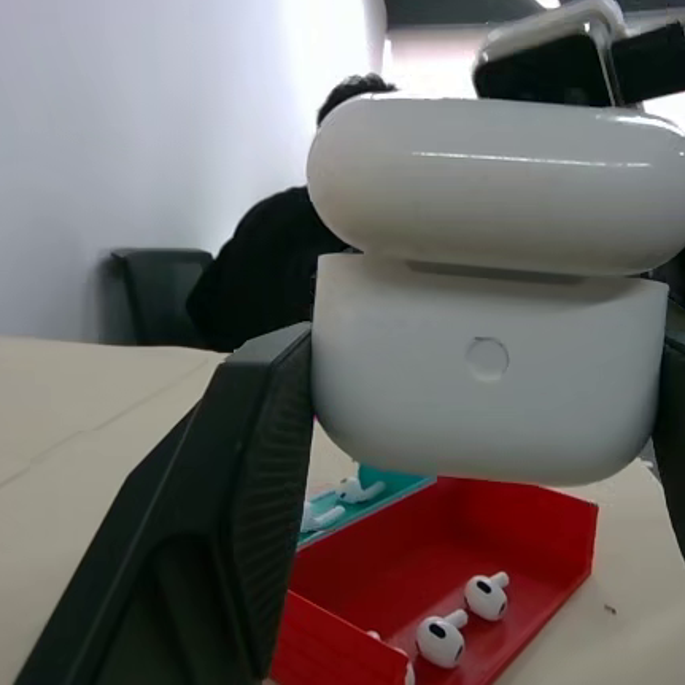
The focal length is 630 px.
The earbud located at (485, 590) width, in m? approximately 0.018m
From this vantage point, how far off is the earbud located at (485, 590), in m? approximately 0.275m
